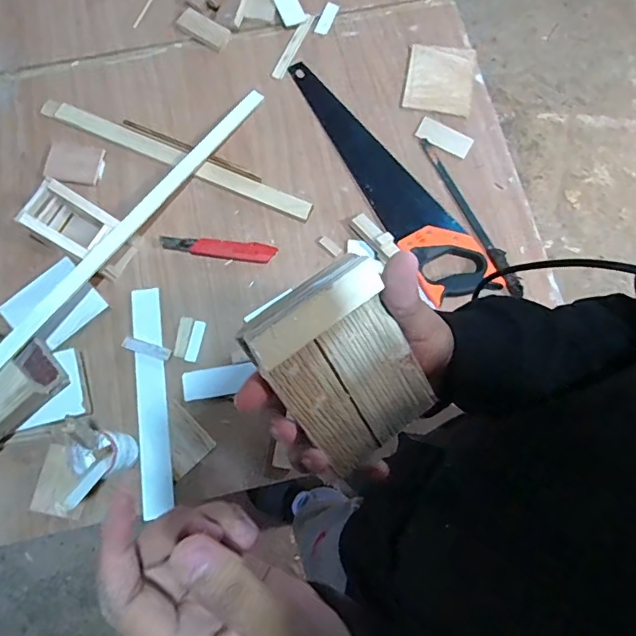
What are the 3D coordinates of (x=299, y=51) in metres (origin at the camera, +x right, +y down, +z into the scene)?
(-0.035, -0.487, 0.873)

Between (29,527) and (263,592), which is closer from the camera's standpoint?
(263,592)

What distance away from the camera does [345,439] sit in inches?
10.88

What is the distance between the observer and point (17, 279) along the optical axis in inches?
29.62

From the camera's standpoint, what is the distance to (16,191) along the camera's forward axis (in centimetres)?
80.7

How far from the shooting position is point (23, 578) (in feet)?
4.385

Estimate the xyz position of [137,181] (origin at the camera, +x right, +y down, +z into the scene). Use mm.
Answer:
(-310, -234, 818)

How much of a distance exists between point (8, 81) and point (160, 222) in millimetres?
402

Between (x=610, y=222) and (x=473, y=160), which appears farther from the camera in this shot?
(x=610, y=222)

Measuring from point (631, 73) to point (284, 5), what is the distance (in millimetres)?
1501

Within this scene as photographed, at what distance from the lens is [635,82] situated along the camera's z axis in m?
1.720

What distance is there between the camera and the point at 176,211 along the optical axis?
0.798 m

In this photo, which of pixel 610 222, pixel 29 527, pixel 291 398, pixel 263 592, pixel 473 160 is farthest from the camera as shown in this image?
pixel 610 222

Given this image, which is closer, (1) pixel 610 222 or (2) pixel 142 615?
(2) pixel 142 615

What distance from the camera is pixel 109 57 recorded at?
0.876 m

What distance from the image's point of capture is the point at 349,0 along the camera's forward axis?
0.911 meters

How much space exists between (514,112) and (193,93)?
1.309 meters

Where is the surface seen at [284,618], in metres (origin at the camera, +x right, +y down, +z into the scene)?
(-0.013, 0.120, 0.192)

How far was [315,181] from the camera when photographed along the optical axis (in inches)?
32.02

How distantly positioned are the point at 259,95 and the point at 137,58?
9.80 inches

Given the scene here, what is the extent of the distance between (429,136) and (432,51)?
0.180 m

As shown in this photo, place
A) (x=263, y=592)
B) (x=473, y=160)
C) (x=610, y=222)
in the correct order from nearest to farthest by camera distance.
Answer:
1. (x=263, y=592)
2. (x=473, y=160)
3. (x=610, y=222)

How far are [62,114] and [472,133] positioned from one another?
2.330 feet
